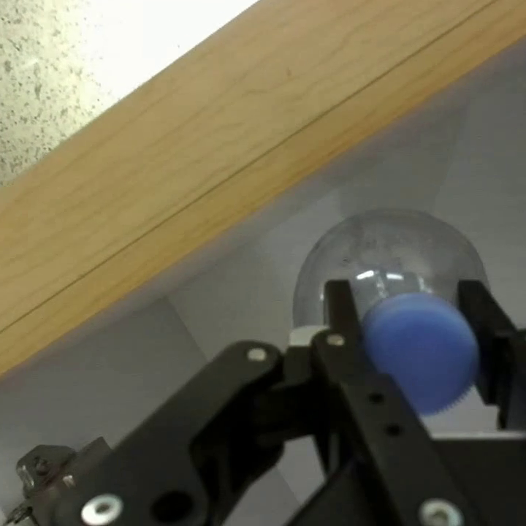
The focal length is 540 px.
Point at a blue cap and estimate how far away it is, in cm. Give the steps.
Location: (421, 348)
Edge pixels: (381, 301), (466, 392)
Size in pixels = √((466 - 381)² + (392 - 301)²) = 125 px
Actual size ≈ 3.3 cm
Depth = focal length × actual size / size in pixels = 540 × 3.3 / 125 = 14.3 cm
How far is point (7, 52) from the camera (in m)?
0.510
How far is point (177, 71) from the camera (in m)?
0.210
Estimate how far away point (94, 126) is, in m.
0.219
